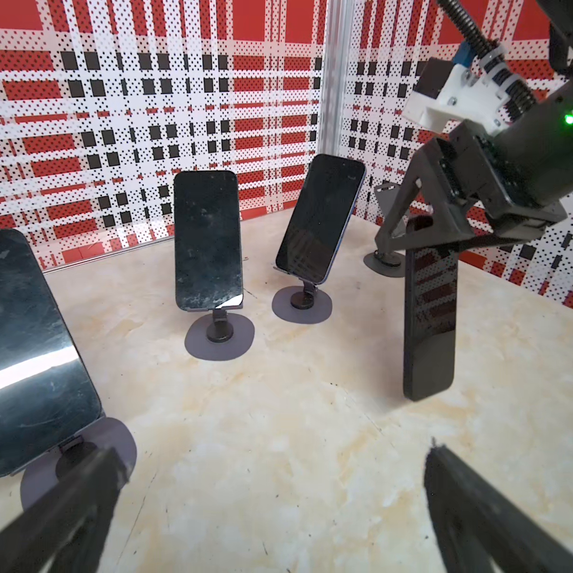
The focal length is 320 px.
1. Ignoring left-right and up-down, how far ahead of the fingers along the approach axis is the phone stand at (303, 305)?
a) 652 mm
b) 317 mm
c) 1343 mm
b)
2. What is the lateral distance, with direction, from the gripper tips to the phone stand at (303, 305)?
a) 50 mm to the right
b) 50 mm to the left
a)
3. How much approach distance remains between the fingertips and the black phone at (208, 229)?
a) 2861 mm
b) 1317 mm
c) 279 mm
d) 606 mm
c)
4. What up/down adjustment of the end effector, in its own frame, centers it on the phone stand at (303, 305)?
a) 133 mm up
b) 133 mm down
b)
